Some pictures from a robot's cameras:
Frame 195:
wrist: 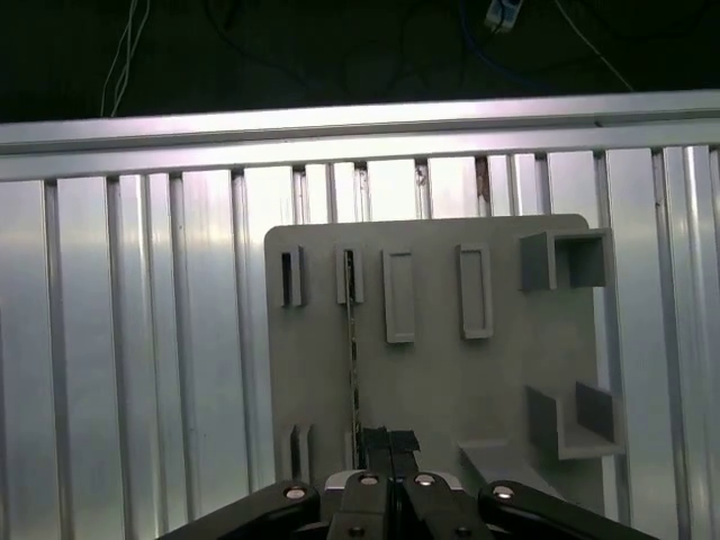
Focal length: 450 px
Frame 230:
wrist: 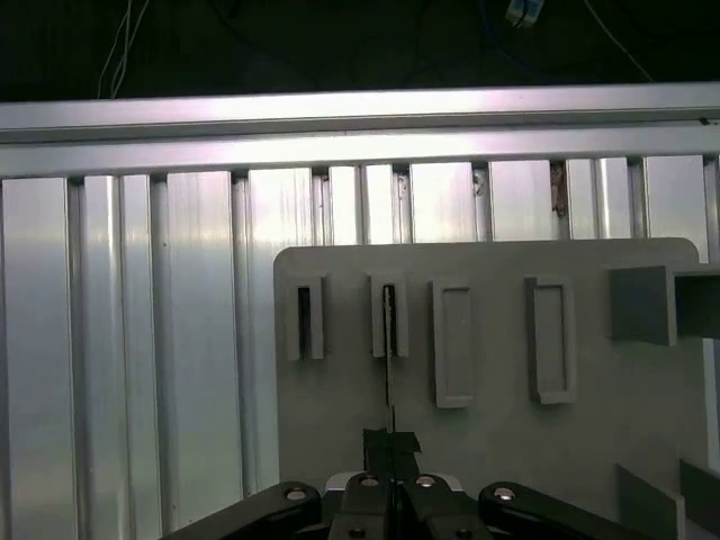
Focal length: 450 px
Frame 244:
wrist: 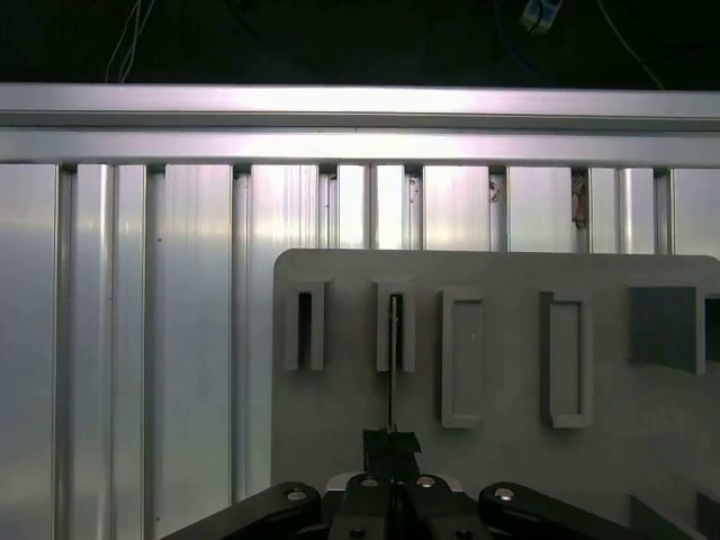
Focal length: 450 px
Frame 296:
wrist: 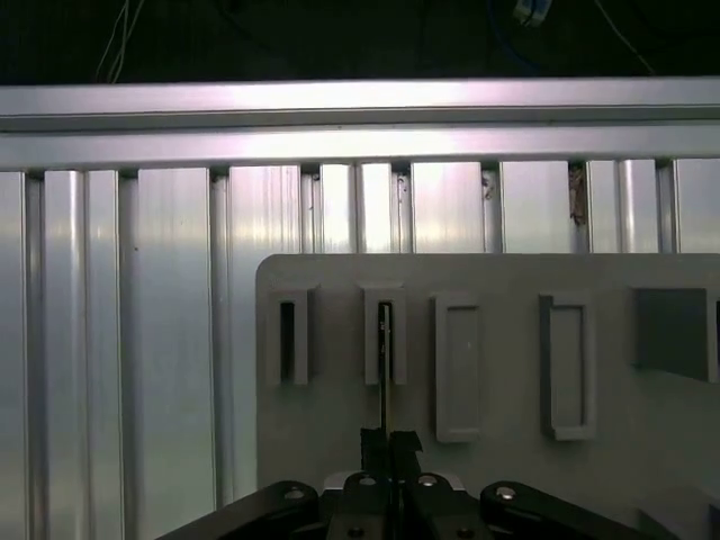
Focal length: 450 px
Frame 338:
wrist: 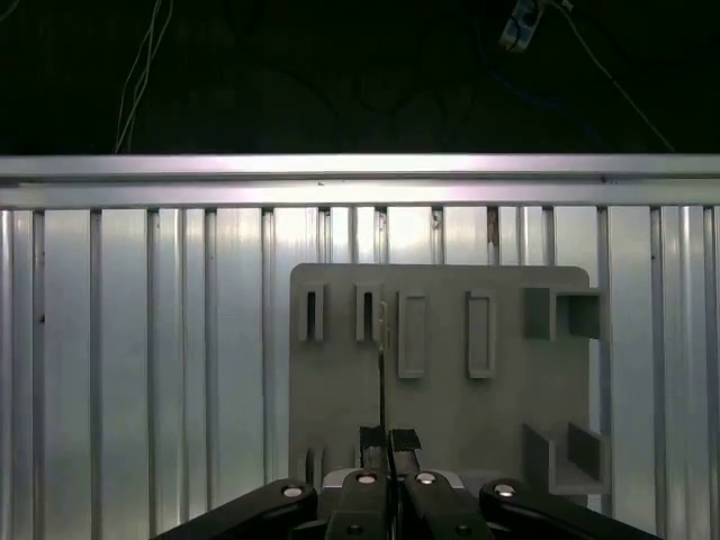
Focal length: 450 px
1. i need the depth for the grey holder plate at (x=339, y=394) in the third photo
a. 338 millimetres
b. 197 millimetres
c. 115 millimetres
b.
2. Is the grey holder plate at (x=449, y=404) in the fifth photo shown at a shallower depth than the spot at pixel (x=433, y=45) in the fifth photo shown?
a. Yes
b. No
a.
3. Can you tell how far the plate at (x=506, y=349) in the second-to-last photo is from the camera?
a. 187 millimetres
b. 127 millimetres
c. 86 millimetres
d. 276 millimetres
a.
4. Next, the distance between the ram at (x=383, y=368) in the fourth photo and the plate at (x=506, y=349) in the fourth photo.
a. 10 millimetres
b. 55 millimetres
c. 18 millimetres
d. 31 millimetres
b.
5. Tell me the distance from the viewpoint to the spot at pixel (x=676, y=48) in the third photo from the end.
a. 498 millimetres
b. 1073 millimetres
b.
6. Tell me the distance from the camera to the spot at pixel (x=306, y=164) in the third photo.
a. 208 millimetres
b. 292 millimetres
a.
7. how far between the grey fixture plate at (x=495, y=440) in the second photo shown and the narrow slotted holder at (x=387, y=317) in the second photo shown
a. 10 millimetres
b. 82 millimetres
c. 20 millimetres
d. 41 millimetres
b.
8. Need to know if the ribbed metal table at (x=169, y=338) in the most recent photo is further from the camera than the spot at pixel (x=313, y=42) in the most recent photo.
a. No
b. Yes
a.
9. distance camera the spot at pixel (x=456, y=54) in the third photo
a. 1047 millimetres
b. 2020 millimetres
a.
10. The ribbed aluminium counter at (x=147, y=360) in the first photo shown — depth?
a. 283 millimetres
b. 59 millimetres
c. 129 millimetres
a.
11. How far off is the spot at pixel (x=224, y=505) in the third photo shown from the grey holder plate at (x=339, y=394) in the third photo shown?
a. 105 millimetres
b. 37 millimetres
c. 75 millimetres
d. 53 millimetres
c.
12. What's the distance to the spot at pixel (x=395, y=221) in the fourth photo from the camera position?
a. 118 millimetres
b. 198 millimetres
b.
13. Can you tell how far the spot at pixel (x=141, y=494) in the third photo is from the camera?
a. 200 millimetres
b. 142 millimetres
a.
